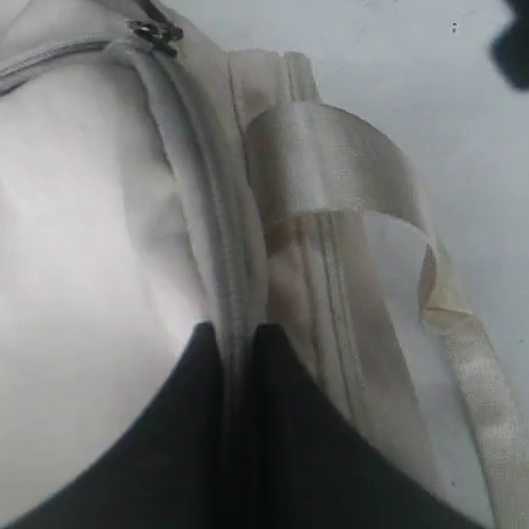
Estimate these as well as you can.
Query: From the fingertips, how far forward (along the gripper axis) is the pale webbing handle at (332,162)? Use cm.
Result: 3.9
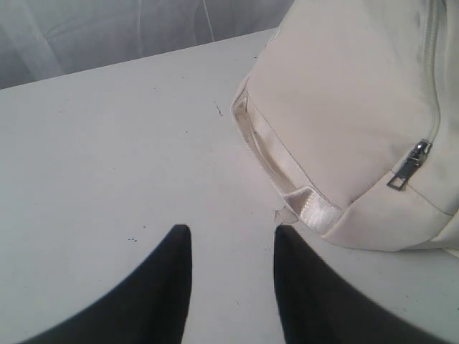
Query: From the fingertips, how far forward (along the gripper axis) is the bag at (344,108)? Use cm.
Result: 18.2
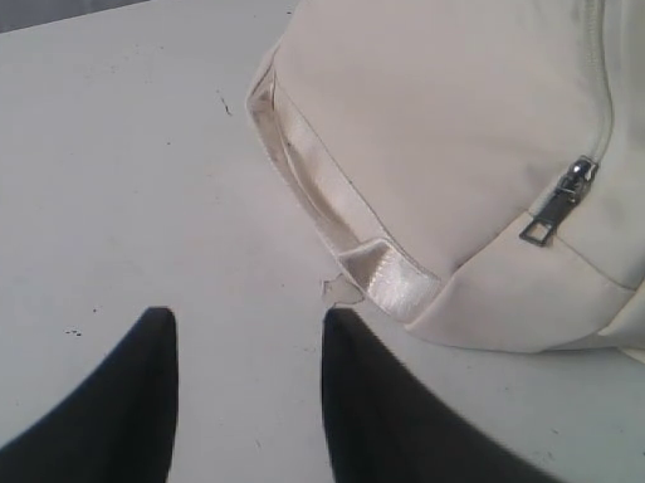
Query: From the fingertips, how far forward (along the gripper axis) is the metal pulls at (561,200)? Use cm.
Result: 12.8
